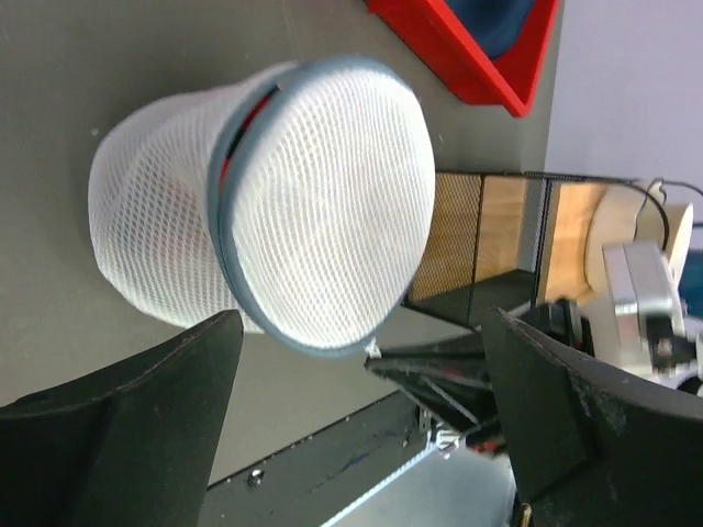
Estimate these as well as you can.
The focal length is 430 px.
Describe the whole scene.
A white mesh bag with grey-blue trim lies on a grey surface, with something red and black showing through a gap near its rim. A red container holding something blue is at the top, and a black mesh container stands to the right. Dark gripper fingers reach in from the bottom corners, and other robotic equipment is visible at the right.
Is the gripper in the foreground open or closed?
The gripper is open, with its two dark fingers spread wide apart.
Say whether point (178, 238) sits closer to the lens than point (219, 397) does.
no
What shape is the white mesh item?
It is roughly a cylinder with a round, flat end.
